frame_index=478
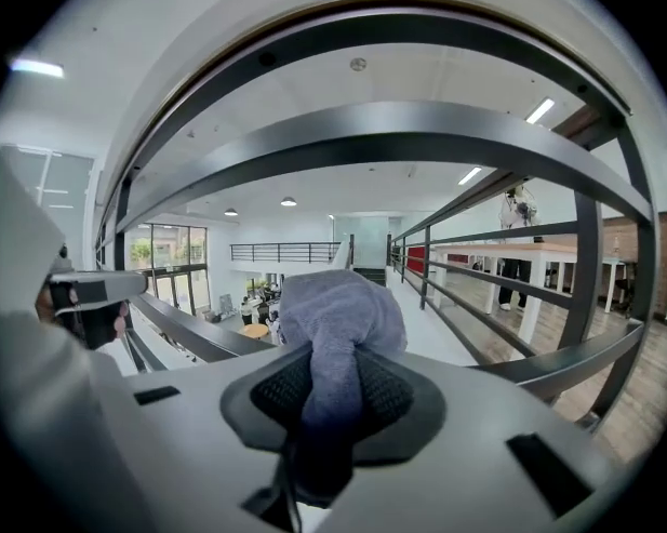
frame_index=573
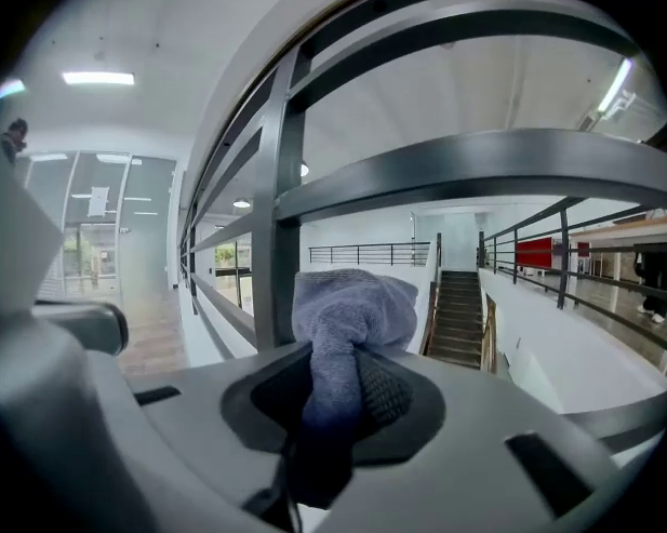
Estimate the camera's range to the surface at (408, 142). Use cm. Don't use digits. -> three hundred seventy-four centimetres
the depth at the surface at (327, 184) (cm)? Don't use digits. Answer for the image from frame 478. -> six hundred twenty-six centimetres
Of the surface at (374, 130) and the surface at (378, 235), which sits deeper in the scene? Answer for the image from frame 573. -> the surface at (378, 235)
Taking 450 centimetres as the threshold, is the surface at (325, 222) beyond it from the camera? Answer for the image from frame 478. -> yes
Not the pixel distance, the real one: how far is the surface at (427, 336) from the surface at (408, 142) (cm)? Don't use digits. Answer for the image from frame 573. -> five hundred twenty-three centimetres
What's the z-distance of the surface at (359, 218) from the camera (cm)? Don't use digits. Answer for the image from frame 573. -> seven hundred forty-four centimetres
